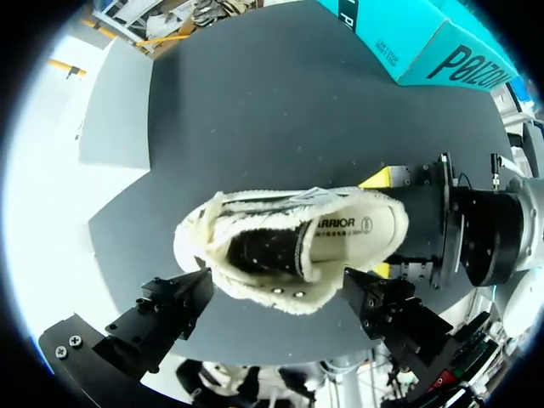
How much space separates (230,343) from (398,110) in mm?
452

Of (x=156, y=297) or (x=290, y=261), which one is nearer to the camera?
(x=156, y=297)

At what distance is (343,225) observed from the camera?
0.179 metres

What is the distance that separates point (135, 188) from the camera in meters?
0.248

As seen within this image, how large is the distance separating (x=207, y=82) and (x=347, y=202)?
0.265 metres

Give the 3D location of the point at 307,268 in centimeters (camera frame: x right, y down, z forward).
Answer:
(2.3, 4.5, 13.2)

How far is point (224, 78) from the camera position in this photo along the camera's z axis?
210 mm

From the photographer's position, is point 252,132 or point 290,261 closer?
point 290,261

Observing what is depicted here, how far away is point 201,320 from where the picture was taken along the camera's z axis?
24.9 cm

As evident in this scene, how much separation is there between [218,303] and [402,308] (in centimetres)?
25.7

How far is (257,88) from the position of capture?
8.09 inches

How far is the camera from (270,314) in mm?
226

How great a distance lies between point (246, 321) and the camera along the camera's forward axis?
233 mm

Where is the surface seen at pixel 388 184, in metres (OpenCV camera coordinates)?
(0.106, -0.023, 0.146)

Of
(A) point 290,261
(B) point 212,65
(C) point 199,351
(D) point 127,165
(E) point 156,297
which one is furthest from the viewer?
(C) point 199,351

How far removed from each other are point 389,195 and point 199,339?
0.401m

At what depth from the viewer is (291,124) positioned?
0.668 ft
